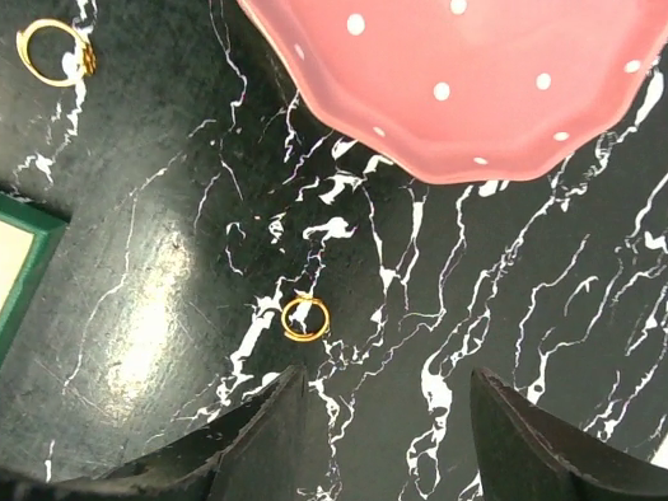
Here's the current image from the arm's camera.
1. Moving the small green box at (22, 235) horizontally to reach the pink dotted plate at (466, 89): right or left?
Right
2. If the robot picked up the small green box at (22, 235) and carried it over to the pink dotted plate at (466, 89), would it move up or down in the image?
Up
